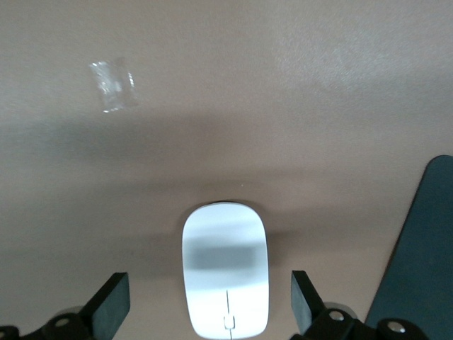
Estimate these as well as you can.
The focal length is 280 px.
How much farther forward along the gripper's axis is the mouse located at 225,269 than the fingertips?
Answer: ~26 mm
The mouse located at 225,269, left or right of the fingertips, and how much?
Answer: right by 8 mm
